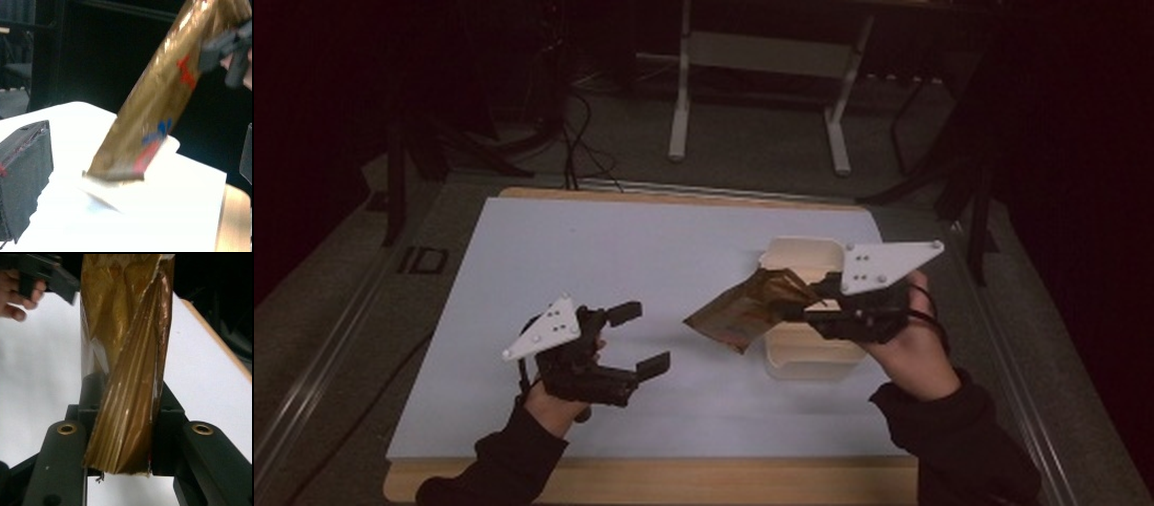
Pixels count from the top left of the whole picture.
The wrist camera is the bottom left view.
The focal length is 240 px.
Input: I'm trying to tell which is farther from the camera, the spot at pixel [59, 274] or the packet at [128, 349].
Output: the spot at pixel [59, 274]
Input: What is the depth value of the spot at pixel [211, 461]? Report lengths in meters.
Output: ~0.062 m
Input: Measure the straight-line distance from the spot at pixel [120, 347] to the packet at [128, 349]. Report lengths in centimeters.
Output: ~0.9 cm
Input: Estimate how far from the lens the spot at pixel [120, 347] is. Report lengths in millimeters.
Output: ~77 mm
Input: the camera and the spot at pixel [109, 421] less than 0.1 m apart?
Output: yes
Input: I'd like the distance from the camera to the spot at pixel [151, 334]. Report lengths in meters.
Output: ~0.070 m
